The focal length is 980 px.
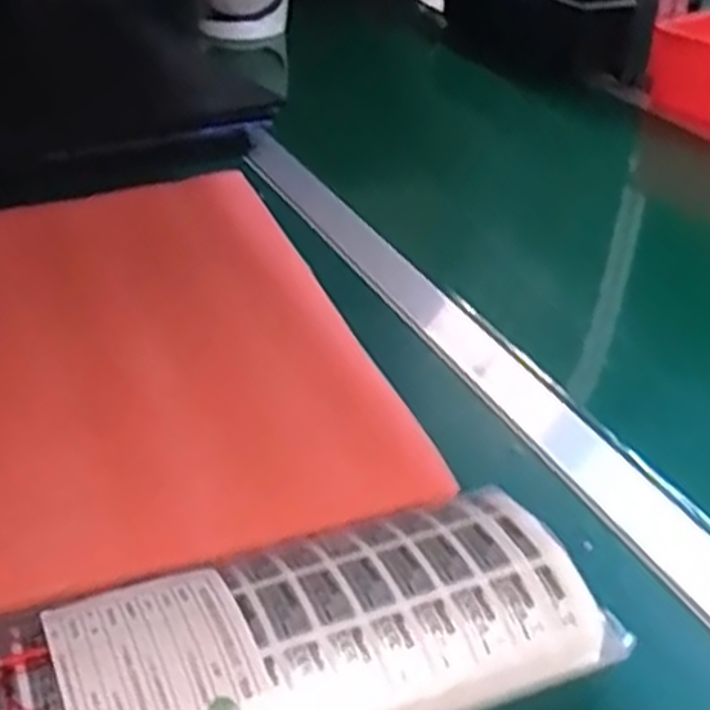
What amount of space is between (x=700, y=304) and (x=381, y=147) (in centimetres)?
50.2

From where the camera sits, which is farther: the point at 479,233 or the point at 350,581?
the point at 479,233

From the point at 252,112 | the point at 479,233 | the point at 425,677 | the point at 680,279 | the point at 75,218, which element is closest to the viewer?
the point at 425,677

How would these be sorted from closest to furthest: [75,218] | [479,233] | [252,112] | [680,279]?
[75,218]
[252,112]
[680,279]
[479,233]

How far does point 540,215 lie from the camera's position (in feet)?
4.576

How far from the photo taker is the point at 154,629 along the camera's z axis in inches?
15.96

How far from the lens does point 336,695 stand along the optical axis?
1.301ft

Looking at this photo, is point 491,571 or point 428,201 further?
point 428,201

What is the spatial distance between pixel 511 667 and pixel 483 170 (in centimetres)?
107.5

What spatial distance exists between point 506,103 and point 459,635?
1.049m

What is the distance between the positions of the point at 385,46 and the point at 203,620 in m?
1.099

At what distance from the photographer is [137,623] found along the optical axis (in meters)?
0.408

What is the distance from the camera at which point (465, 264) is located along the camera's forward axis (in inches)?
57.39

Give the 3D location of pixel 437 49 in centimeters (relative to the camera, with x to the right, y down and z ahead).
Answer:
(11.2, -41.2, 131.2)

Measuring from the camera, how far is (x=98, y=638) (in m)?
0.399

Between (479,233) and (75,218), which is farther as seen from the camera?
(479,233)

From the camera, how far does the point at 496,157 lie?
1.391 m

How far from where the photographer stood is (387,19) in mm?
1339

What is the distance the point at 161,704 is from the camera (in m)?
0.377

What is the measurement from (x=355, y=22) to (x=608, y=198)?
0.423 meters

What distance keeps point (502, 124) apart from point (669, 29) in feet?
1.105

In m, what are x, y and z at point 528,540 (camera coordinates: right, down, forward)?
(0.079, 0.084, 0.453)

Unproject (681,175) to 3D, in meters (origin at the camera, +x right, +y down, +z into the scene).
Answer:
(0.383, -0.211, 1.148)
